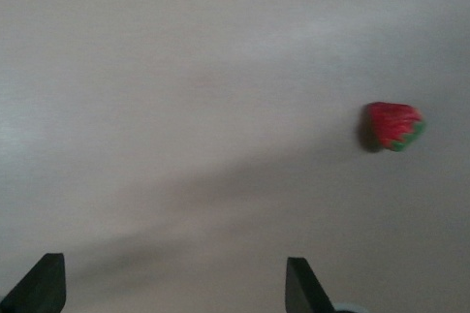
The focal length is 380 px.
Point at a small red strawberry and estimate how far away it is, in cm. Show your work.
Location: (397, 124)
Edge pixels: (387, 103), (408, 143)
Size in the image = √((408 − 387)² + (143 − 103)²) = 45 px
Actual size ≈ 3.1 cm
Depth = focal length × actual size / size in the image = 380 × 3.1 / 45 = 26.2 cm
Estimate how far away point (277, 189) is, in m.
0.27
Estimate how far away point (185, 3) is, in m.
0.26
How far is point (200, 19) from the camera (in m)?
0.26
